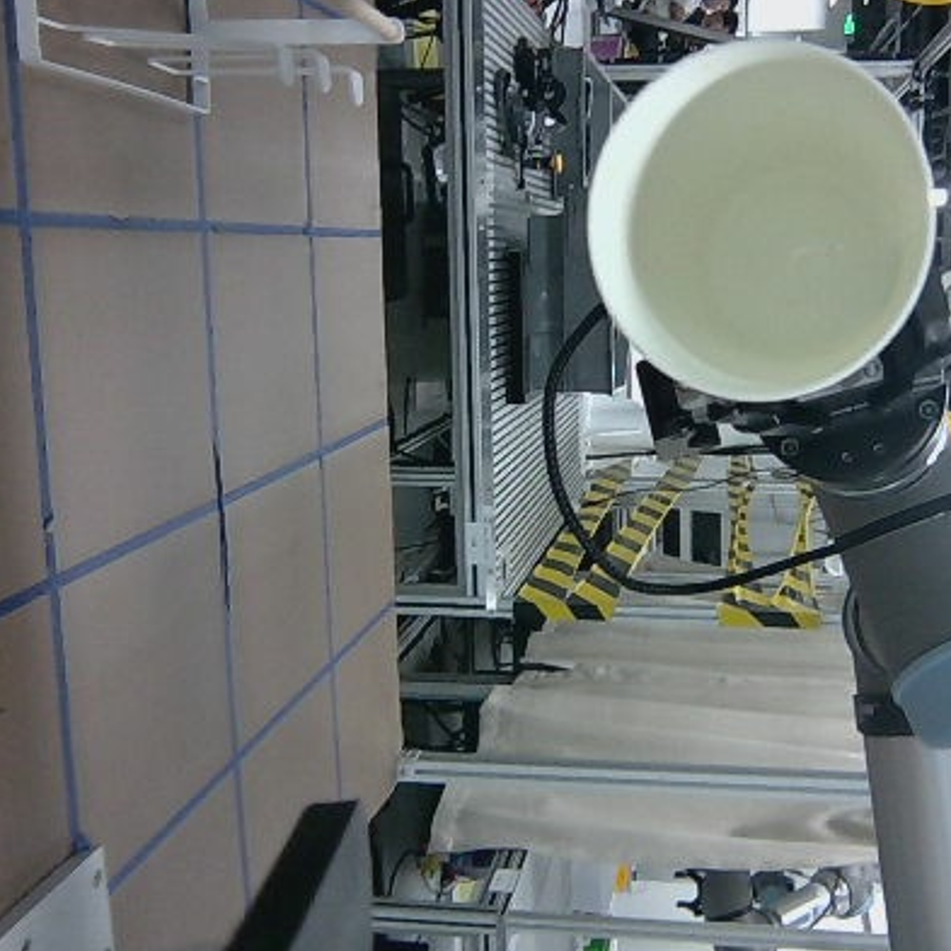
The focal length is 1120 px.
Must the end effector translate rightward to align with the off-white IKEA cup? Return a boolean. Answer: True
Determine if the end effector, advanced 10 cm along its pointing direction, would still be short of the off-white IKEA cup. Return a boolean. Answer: True
